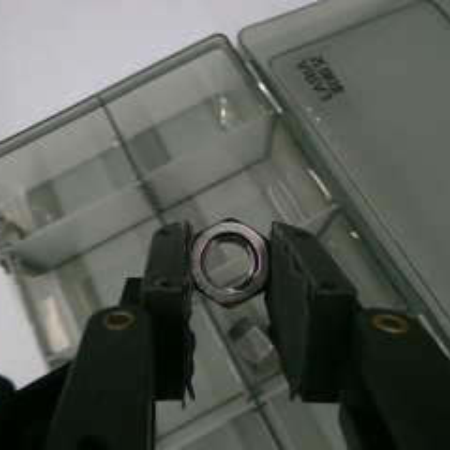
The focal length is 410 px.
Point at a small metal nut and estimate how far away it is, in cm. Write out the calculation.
Location: (229, 231)
Endpoints: (229, 220), (229, 306)
Span in pixels = 306 - 220 = 86 px
Real span ≈ 2.1 cm
Depth = focal length * real span / span in pixels = 410 * 2.1 / 86 = 10.0 cm
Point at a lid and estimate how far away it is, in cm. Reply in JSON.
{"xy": [439, 115], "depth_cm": 20.9}
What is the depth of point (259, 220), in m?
0.20
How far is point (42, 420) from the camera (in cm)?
6.3
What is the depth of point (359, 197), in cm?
20.1
